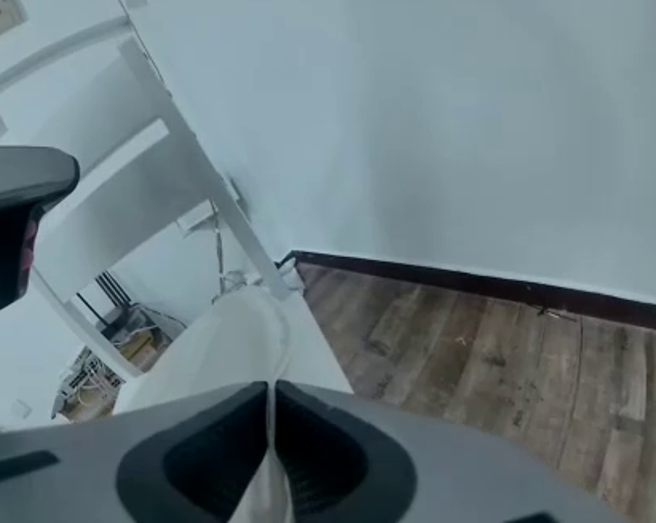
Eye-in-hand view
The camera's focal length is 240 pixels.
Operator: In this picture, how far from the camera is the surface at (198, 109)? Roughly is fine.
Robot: Looks like 82 cm.
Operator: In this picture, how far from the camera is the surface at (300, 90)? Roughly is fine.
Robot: Looks like 60 cm.
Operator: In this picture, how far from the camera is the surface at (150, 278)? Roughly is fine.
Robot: Looks like 82 cm.
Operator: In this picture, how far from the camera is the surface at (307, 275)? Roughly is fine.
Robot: Looks like 115 cm.
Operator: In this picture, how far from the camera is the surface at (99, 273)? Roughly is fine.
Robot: Looks like 25 cm.
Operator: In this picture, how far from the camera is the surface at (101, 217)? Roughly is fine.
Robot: Looks like 23 cm.
